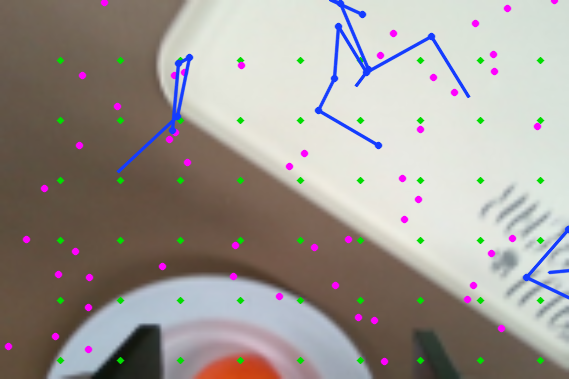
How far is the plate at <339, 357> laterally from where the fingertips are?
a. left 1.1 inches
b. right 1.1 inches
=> b.
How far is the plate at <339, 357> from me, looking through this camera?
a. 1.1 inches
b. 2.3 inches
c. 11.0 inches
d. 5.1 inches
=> c.
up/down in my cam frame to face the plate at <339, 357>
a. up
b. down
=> b.
